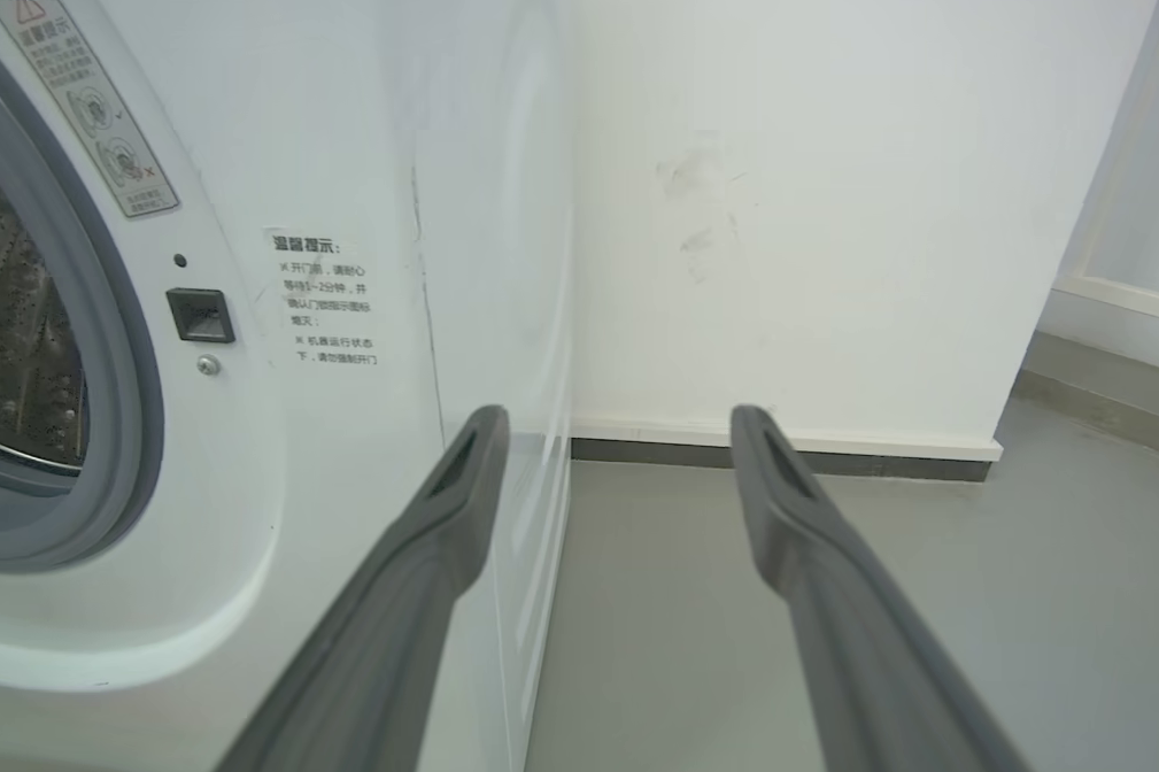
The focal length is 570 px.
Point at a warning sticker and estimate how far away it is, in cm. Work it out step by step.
Pixel: (321, 268)
Edges: (313, 234), (340, 367)
Size in pixels = sqrt((340 - 313)^2 + (367 - 234)^2) = 136 px
Real size: about 4.9 cm
Depth = focal length * real size / size in pixels = 570 * 4.9 / 136 = 20.5 cm
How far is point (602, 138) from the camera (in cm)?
75.2
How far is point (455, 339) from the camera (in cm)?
23.9
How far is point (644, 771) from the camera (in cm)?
53.1
